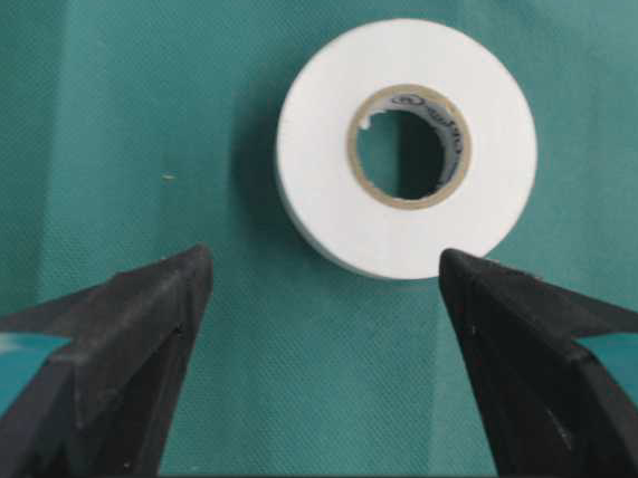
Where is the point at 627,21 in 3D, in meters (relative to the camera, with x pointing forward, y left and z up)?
(0.239, -0.103, 0.073)

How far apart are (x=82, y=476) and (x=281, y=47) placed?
0.157 m

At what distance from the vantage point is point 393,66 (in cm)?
20.8

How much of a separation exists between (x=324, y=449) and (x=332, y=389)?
0.058 feet

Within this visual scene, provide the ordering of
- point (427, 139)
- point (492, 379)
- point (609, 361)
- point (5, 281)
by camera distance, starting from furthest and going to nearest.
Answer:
point (427, 139) → point (5, 281) → point (492, 379) → point (609, 361)

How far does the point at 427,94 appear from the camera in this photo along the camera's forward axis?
0.208 m

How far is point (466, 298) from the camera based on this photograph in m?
0.142

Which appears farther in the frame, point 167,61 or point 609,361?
point 167,61

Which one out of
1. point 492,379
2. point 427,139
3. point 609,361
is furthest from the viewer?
point 427,139

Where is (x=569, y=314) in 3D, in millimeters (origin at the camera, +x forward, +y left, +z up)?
(113, -40, -12)

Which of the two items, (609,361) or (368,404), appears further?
(368,404)

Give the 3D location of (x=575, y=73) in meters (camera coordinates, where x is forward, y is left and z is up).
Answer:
(0.234, -0.084, 0.055)

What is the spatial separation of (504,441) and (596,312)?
0.030 m

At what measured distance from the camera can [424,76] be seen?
20.9cm

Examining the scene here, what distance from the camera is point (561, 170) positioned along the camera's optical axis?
230 mm

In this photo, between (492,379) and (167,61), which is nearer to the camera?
(492,379)

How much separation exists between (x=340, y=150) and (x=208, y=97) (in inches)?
1.82

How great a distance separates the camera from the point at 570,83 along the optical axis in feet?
0.767

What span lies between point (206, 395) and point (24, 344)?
0.115 m

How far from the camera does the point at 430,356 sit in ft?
0.717

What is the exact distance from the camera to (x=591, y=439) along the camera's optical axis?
0.091m

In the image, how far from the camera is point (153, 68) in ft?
0.709

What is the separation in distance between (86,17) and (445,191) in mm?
120
